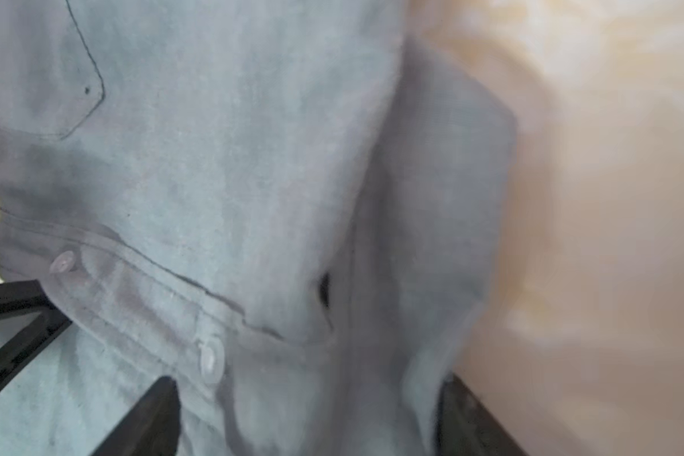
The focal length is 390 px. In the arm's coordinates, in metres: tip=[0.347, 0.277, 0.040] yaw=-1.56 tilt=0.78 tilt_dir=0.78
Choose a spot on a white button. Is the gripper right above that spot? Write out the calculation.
White button: pixel (212, 354)
Where the gripper would land: (352, 358)
Error right in the picture ≈ -0.039 m
Error up in the picture ≈ 0.000 m
Picture right, in the arm's axes = (cos(yaw), sin(yaw)) = (cos(-1.56), sin(-1.56)) = (0.011, -1.000)
Picture up, in the arm's axes = (-sin(yaw), cos(yaw)) = (1.000, 0.011)
Move = error right × picture right + error up × picture up = -0.039 × (0.011, -1.000) + 0.000 × (1.000, 0.011) = (0.000, 0.039) m
New position = tip + move = (0.347, 0.277) + (0.000, 0.039) = (0.347, 0.316) m
Distance to move = √(0.000² + 0.039²) = 0.039 m
Lined up (within 0.02 m)? 0.039 ≥ 0.02, so no
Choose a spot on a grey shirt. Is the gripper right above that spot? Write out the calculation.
Grey shirt: pixel (235, 142)
Where the gripper would land: (352, 358)
Error right in the picture ≈ -0.024 m
Error up in the picture ≈ 0.061 m
Picture right, in the arm's axes = (cos(yaw), sin(yaw)) = (cos(-1.56), sin(-1.56)) = (0.011, -1.000)
Picture up, in the arm's axes = (-sin(yaw), cos(yaw)) = (1.000, 0.011)
Move = error right × picture right + error up × picture up = -0.024 × (0.011, -1.000) + 0.061 × (1.000, 0.011) = (0.061, 0.025) m
New position = tip + move = (0.347, 0.277) + (0.061, 0.025) = (0.408, 0.302) m
Distance to move = √(0.061² + 0.025²) = 0.066 m
Lined up (within 0.02 m)? 0.066 ≥ 0.02, so no
